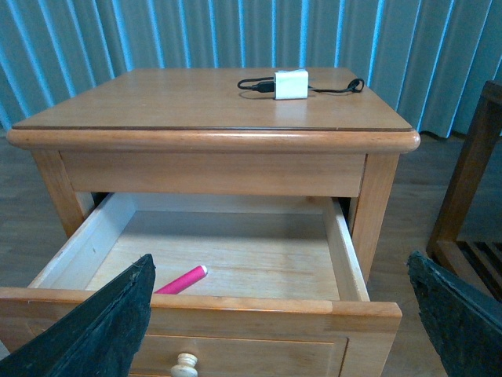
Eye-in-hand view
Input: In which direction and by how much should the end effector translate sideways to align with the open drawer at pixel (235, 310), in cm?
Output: left 2.1 cm
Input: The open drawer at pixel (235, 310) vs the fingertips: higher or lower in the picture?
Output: lower
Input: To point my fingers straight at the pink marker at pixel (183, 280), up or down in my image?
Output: down
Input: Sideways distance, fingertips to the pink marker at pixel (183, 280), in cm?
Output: left 9.9 cm
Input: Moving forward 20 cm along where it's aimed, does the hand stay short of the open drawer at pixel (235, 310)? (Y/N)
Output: N
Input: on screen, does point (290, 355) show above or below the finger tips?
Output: below
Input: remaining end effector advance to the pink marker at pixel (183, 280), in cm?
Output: 22.1 cm
